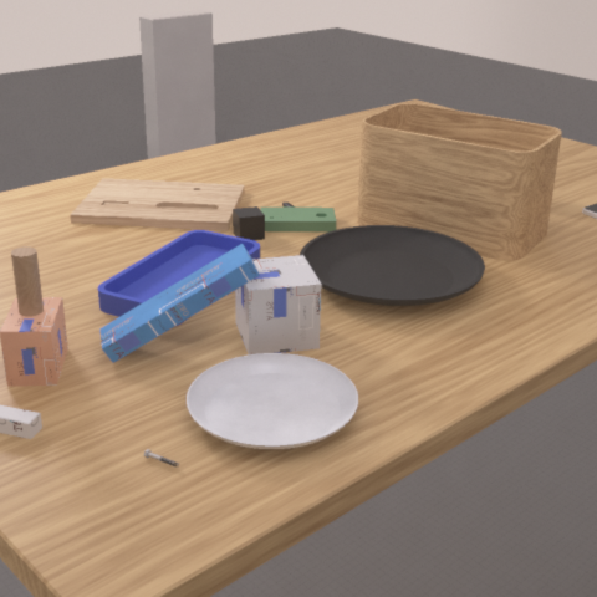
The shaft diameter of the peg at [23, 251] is 2.2 cm.
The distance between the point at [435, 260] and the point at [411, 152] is 13.9 cm.
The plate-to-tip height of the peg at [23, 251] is 5.9 cm.
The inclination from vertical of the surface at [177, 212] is 85°.
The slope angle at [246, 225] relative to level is 90°.
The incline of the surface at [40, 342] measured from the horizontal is 90°.
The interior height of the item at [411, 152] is 13.2 cm.
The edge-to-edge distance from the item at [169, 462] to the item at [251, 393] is 3.7 cm.
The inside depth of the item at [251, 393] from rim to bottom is 1.3 cm.
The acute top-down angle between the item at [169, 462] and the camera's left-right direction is 30°.
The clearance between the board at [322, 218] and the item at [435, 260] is 4.9 cm.
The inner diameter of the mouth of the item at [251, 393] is 14.6 cm.
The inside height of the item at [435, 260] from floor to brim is 2.0 cm.
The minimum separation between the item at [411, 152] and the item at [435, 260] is 1.8 cm.
